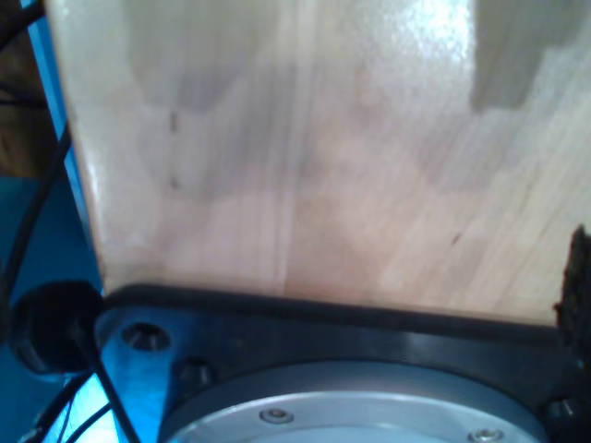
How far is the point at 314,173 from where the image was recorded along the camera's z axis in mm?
108

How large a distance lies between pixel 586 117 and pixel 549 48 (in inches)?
0.61

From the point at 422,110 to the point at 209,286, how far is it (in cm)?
6.5

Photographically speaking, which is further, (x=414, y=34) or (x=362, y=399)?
(x=362, y=399)

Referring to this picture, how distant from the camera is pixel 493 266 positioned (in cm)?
12.2

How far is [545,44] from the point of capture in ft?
0.29

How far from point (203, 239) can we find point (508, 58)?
6.9 cm

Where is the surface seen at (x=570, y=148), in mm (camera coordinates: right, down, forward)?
(49, -14, 101)

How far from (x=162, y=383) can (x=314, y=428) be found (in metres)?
0.04

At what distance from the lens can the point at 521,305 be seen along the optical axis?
130 millimetres

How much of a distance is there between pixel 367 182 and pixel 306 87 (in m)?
0.02

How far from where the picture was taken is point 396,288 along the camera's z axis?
0.13m

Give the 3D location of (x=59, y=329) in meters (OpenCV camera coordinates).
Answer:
(-0.058, 0.026, 0.141)

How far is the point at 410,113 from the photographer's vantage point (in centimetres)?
9.8

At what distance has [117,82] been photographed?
97 millimetres

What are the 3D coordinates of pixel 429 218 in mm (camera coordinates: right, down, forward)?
(28, -1, 114)

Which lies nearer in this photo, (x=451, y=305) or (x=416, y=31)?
(x=416, y=31)

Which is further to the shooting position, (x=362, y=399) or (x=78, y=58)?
(x=362, y=399)

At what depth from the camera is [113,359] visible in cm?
14.5

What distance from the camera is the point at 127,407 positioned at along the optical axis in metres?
0.16

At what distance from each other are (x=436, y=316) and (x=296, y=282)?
3.4cm
